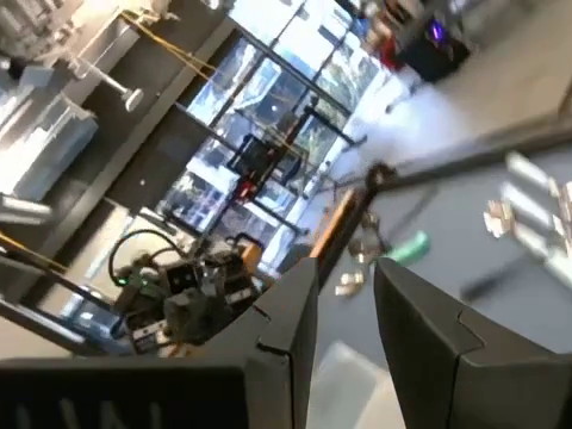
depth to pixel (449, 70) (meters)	3.61
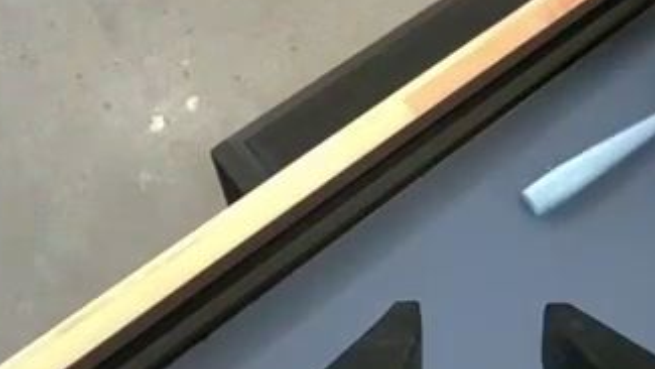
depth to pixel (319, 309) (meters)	0.30
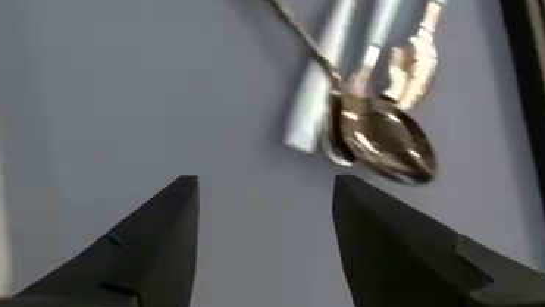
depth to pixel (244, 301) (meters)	0.23
